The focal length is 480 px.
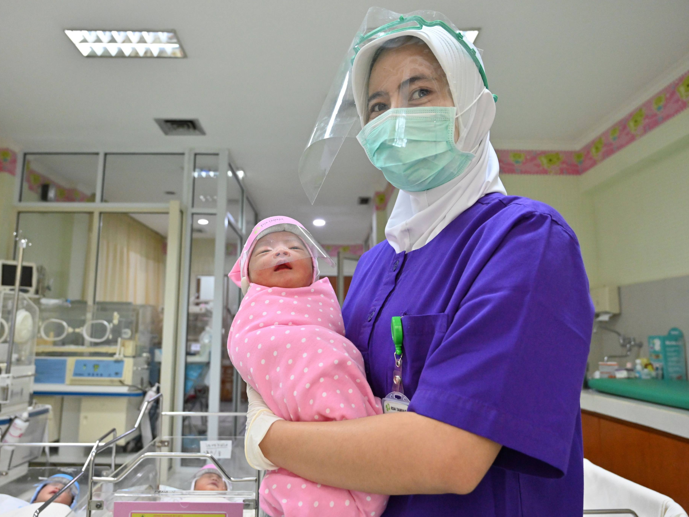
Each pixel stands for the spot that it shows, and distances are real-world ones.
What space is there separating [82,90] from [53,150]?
1362 mm

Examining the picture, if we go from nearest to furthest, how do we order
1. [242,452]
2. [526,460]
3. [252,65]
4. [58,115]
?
[526,460], [242,452], [252,65], [58,115]

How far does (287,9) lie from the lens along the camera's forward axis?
2541mm

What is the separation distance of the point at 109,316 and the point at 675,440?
4.01 meters

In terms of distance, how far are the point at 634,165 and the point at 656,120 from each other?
34 centimetres

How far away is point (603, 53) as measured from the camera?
2909 millimetres

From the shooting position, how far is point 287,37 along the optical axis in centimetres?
280

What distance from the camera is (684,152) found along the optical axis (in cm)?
309

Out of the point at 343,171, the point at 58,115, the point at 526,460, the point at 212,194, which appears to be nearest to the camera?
the point at 526,460

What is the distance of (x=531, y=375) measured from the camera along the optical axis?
1.78 feet

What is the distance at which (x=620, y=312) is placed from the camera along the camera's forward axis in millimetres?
3678

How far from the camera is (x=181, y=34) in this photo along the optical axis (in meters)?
2.76

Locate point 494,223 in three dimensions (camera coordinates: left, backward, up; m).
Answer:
(-0.21, -0.66, 0.05)

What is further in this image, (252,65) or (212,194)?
(212,194)

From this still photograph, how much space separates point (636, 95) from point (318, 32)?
7.44 feet

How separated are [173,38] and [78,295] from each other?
8.28 feet

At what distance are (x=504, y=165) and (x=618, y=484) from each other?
128 inches

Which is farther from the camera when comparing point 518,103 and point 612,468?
point 518,103

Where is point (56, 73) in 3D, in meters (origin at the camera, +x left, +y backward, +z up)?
(1.92, -3.15, 1.23)

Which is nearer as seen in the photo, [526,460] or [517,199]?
[526,460]

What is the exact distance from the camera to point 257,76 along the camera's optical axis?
3.20 m

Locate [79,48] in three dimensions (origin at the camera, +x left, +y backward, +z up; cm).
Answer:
(159, -285, 126)

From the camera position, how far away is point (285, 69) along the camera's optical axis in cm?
312
